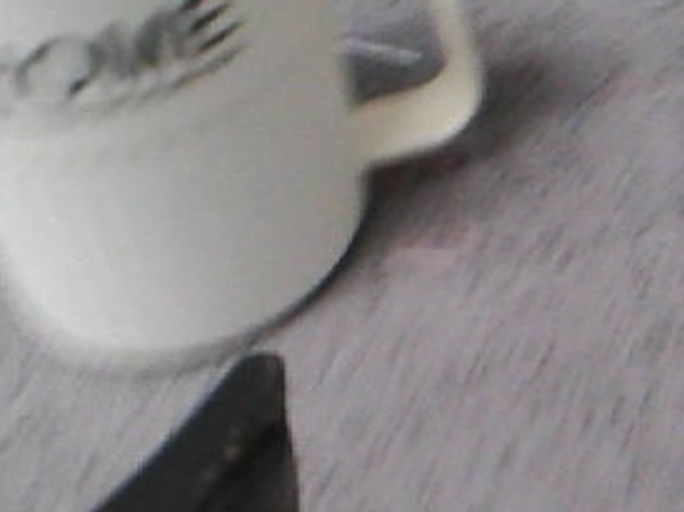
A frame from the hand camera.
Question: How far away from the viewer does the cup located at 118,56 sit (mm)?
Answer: 196

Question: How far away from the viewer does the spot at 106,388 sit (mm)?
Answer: 253

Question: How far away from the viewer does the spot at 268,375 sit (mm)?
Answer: 116

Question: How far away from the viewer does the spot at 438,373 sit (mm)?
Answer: 234

